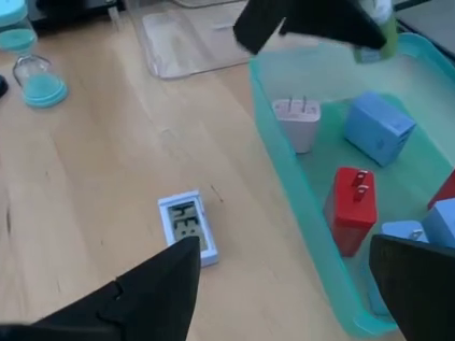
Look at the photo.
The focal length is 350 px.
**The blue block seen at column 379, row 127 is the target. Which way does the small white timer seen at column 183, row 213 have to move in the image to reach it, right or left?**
right

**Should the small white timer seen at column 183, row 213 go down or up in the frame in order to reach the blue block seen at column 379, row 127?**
up

